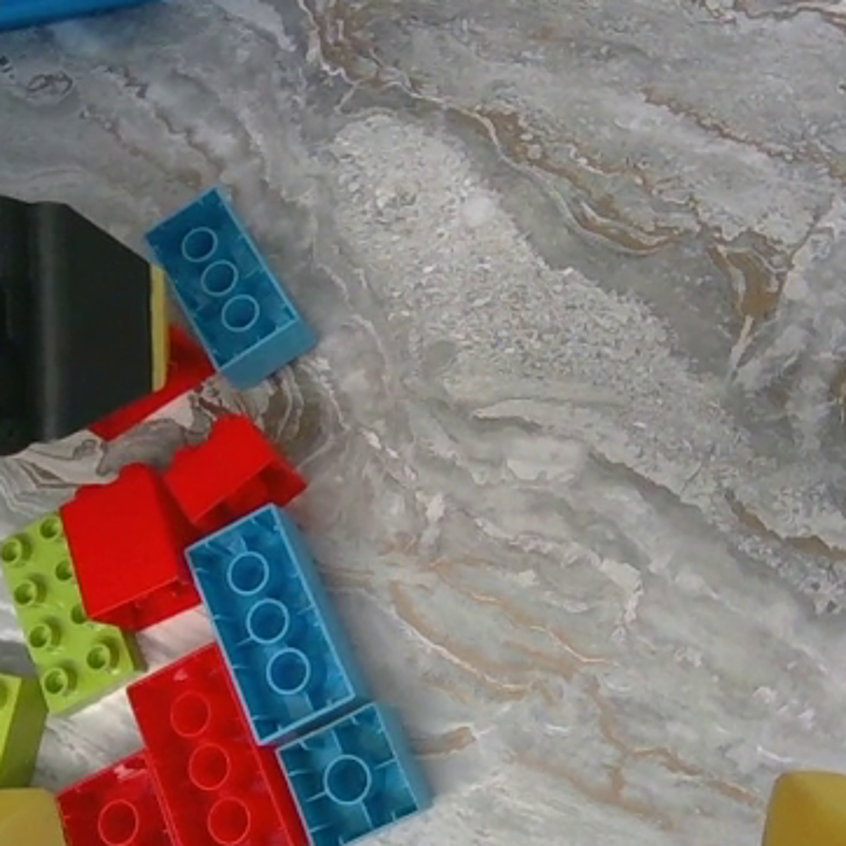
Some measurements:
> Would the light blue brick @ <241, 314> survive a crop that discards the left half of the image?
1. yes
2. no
2. no
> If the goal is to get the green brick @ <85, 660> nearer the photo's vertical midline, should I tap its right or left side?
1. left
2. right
1. left
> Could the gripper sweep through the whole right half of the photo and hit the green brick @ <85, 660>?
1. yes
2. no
2. no
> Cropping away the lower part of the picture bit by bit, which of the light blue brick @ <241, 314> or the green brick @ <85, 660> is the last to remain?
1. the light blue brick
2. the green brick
1. the light blue brick
